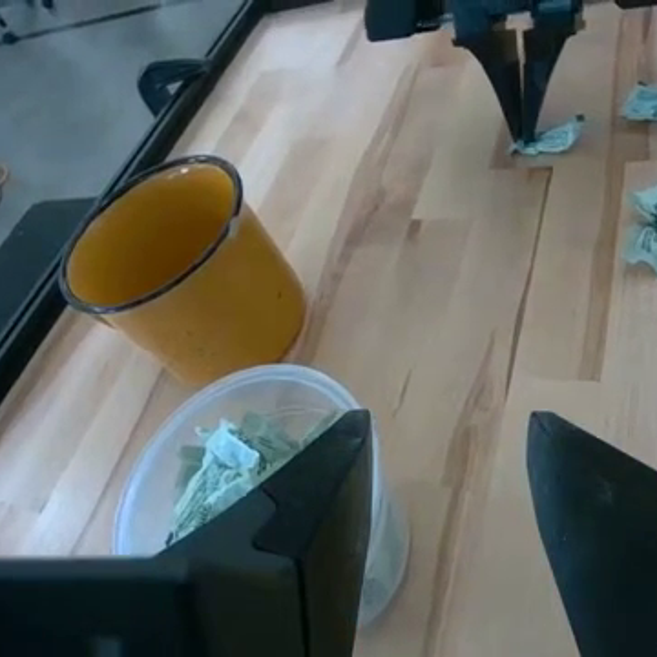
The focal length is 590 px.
[request] State the distance between the gripper fingertips and the translucent bin cup at x=289, y=393. [cm] Reply in plain English.
[reply] The translucent bin cup at x=289, y=393 sits 13.8 centimetres from the gripper's fingertips.
[request] Determine if the amber mug at x=207, y=307 is positioned left of the end effector. True or false?
[reply] True.
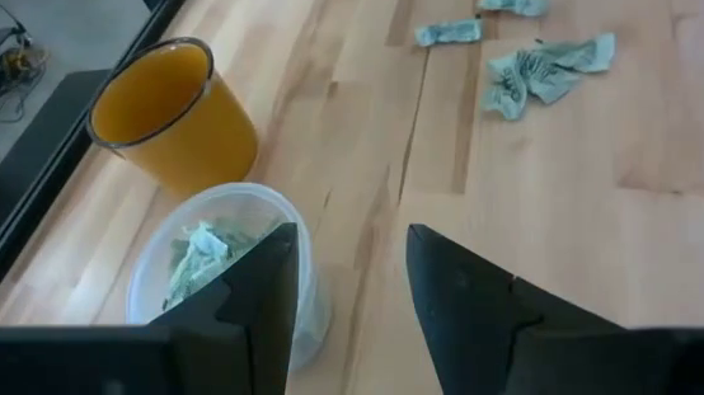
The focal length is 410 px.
[request] State the distance between the gripper fingertips and the amber mug at x=150, y=107. [cm] Reply in plain English.
[reply] The amber mug at x=150, y=107 sits 30.1 centimetres from the gripper's fingertips.
[request] Determine if the translucent bin cup at x=249, y=203 is positioned left of the end effector. True or false?
[reply] True.
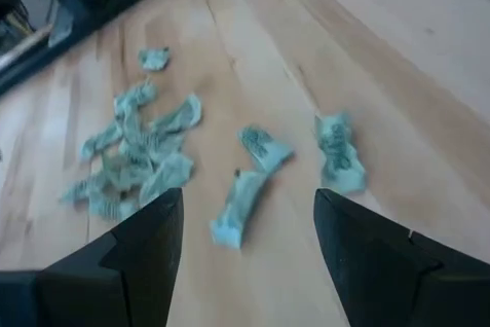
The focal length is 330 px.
[request] State the distance between the gripper fingertips and the stray sachet at x=229, y=225. [cm] Reply in plain English.
[reply] The stray sachet at x=229, y=225 sits 11.8 centimetres from the gripper's fingertips.
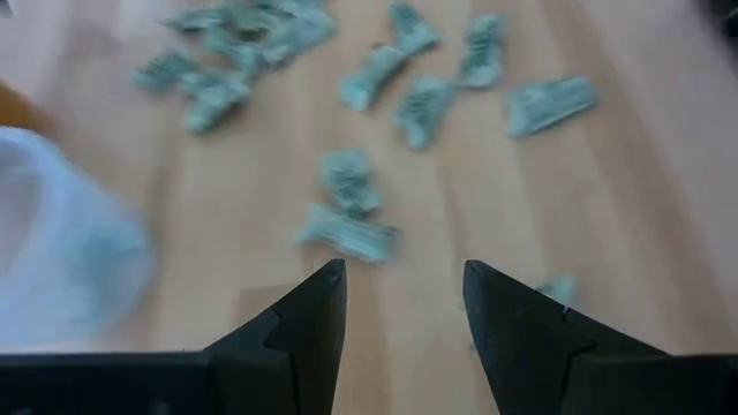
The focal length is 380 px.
[request] State the distance between the gripper fingertips and the stray sachet at x=547, y=102. [cm] Reply in plain English.
[reply] The stray sachet at x=547, y=102 sits 17.4 centimetres from the gripper's fingertips.
